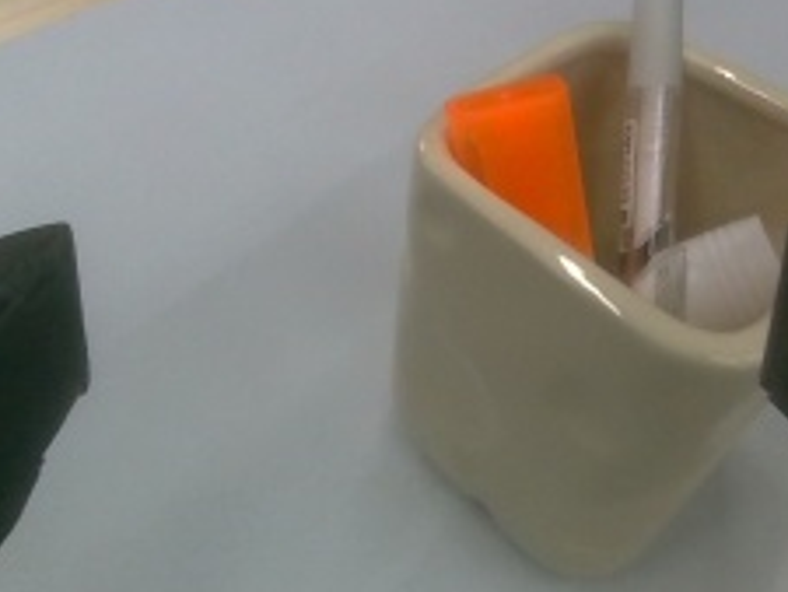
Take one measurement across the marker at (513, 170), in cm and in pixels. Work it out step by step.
Physical span ≈ 2.1 cm
Edge pixels: (475, 176), (579, 161)
Span in the image = √((579 − 475)² + (176 − 161)²) = 105 px
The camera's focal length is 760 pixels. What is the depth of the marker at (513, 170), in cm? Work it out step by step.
Depth = focal length × physical span / span in the image = 760 × 2.1 / 105 = 15.2 cm
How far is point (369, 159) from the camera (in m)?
0.31
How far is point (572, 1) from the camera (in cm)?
40.2
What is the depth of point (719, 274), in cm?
17.1
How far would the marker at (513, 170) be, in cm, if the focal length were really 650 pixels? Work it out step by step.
Depth = focal length × physical span / span in the image = 650 × 2.1 / 105 = 13.0 cm
